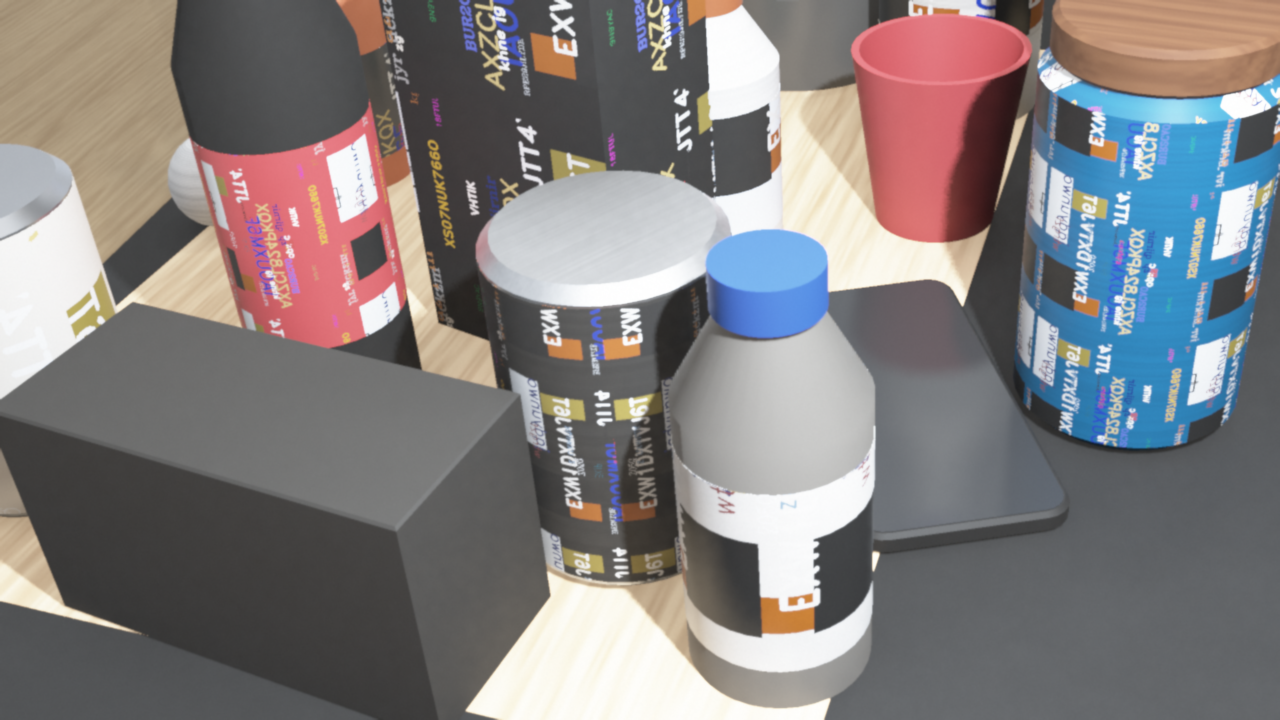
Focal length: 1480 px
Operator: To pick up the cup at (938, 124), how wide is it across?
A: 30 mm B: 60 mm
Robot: B: 60 mm
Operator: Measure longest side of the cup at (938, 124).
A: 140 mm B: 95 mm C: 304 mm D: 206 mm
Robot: B: 95 mm
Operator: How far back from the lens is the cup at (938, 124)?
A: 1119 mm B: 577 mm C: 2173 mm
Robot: B: 577 mm
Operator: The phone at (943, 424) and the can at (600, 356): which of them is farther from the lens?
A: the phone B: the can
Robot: A: the phone
